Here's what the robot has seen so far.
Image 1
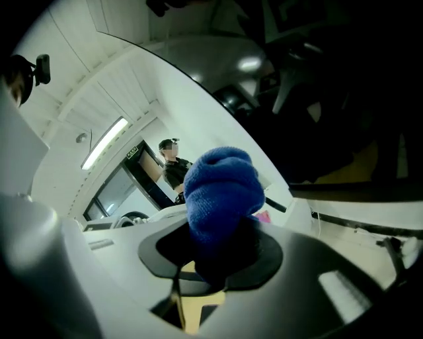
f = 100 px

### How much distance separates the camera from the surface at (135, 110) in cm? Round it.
About 168 cm from the camera.

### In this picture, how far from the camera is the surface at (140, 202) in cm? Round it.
About 224 cm.

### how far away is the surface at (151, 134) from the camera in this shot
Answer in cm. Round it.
I'd say 214 cm.

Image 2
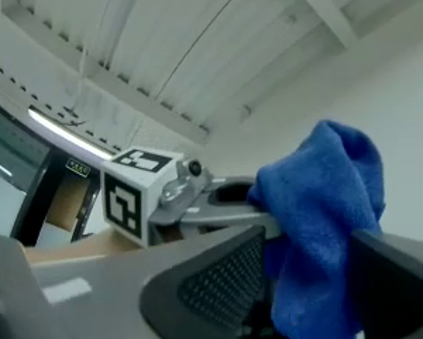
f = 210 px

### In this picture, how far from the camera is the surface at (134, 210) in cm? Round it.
20 cm from the camera.

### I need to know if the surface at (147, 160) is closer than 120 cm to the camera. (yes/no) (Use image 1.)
No.

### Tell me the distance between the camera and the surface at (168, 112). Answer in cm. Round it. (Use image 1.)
Maybe 195 cm.

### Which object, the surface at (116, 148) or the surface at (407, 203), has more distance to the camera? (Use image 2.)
The surface at (116, 148) is farther.

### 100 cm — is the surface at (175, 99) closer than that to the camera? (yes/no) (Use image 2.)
No.

